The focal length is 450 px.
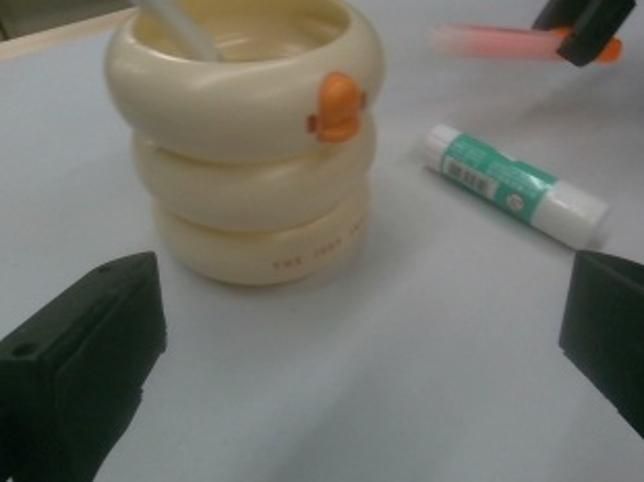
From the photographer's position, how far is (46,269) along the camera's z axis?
20.8cm

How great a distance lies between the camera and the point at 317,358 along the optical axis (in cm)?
17.9

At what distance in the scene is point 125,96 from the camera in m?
0.147

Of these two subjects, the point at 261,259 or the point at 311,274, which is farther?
the point at 311,274

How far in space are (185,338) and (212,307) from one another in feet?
0.058

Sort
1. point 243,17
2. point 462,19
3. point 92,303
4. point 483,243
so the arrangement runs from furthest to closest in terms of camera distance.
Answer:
point 462,19 > point 483,243 > point 243,17 > point 92,303

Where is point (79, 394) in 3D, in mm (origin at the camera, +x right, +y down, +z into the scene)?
(-34, 22, 63)

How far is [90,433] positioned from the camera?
0.065 m

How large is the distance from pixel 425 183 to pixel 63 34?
420 mm

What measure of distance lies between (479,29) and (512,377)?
190 millimetres

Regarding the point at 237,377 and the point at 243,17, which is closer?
the point at 237,377

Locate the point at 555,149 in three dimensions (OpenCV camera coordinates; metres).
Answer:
(0.145, -0.057, 0.279)

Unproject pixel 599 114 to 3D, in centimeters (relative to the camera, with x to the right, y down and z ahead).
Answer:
(19.1, -8.7, 30.8)

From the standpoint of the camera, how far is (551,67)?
359 mm

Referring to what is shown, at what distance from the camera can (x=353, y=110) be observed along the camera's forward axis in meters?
0.146

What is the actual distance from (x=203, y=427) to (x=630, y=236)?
22.0 centimetres

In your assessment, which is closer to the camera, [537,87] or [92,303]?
[92,303]

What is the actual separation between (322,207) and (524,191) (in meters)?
0.109

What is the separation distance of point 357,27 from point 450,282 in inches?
4.53

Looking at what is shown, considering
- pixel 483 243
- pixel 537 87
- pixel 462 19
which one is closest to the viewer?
pixel 483 243

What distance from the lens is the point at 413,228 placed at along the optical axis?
9.03 inches

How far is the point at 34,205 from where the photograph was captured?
239mm

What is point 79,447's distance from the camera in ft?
0.205
